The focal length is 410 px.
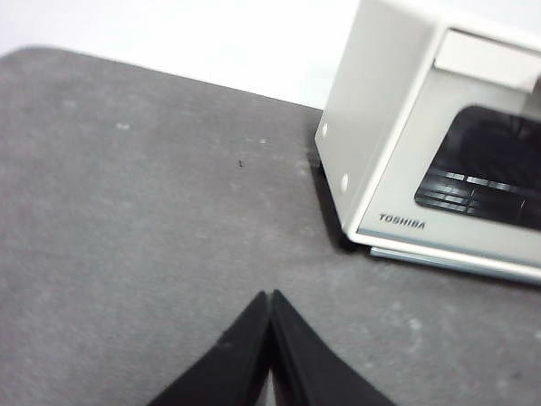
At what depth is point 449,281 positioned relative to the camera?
1.281 feet

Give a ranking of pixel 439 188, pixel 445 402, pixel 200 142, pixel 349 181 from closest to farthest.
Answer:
pixel 445 402 → pixel 439 188 → pixel 349 181 → pixel 200 142

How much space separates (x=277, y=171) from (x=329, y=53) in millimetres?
310

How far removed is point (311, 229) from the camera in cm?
40.5

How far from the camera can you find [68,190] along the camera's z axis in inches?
14.13

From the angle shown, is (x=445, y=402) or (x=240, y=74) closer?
(x=445, y=402)

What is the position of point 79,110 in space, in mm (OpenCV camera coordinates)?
(-230, -112, 497)

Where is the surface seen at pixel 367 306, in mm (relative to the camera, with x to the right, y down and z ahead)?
(78, 83, 331)

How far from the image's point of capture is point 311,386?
0.072 metres

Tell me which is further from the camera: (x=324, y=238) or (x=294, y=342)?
(x=324, y=238)

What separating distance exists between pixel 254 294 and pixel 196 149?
23.7 centimetres

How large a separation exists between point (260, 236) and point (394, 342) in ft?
0.467

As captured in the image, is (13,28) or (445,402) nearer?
(445,402)

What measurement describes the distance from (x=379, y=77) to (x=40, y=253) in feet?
0.964

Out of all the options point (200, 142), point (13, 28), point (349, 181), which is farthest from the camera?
point (13, 28)

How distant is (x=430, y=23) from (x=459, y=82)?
0.045m

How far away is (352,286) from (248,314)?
0.846ft

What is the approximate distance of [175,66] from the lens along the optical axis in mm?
700

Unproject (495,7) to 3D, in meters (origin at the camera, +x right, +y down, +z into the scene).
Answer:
(0.351, -0.306, 0.645)

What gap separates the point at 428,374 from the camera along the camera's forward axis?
0.288 m

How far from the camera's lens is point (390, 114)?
30.9cm

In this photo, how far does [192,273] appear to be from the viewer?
1.025 ft

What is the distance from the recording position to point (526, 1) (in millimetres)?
641
